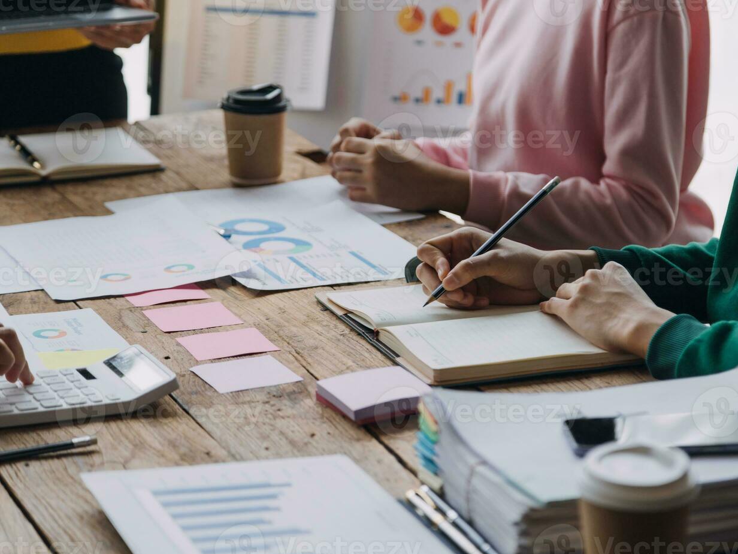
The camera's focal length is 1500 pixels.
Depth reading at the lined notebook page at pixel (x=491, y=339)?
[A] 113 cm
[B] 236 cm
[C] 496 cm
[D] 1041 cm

[A]

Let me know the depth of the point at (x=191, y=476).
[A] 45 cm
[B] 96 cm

[B]

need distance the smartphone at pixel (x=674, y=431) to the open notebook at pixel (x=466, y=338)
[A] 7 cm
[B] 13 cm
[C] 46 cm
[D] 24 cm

[D]

